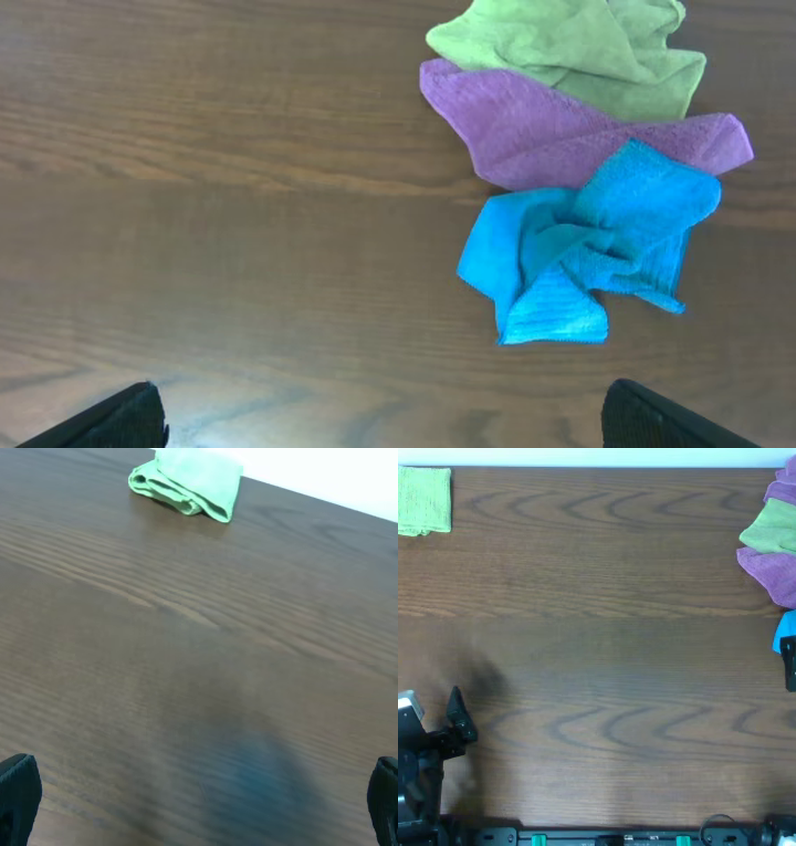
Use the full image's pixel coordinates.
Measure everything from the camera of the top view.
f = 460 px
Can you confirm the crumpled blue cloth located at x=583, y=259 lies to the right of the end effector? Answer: Yes
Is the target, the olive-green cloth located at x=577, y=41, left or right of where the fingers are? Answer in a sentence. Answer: To center on the olive-green cloth located at x=577, y=41, the arm must translate right.
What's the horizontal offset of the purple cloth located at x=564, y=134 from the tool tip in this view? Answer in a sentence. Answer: Relative to the jaws, the side-to-side position of the purple cloth located at x=564, y=134 is 0.157 metres right.
